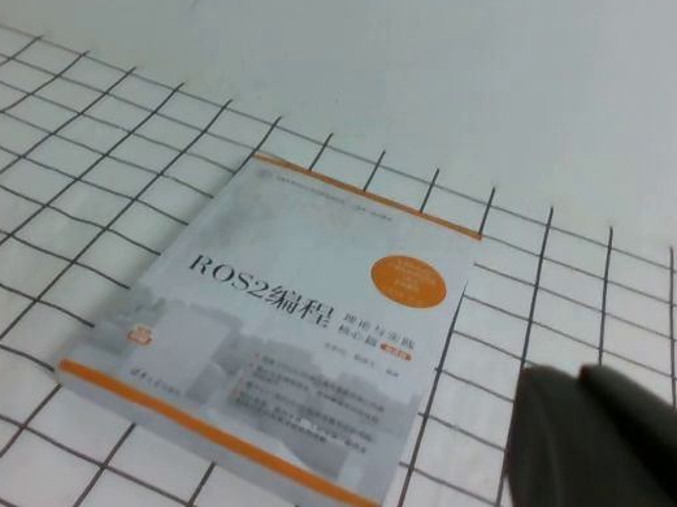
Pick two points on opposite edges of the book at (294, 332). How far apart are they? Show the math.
Physical span ≈ 18.8 cm
Edges: (145, 274), (429, 385)
Apparent span = √((429 − 145)² + (385 − 274)²) = 305 px
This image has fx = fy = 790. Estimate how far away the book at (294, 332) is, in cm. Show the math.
Depth = focal length × physical span ÷ apparent span = 790 × 18.8 ÷ 305 = 48.7 cm
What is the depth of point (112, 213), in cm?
56.6
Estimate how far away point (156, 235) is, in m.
0.555
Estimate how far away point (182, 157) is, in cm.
63.6
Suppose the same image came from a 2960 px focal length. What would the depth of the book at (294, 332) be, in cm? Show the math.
Depth = focal length × physical span ÷ apparent span = 2960 × 18.8 ÷ 305 = 182.5 cm
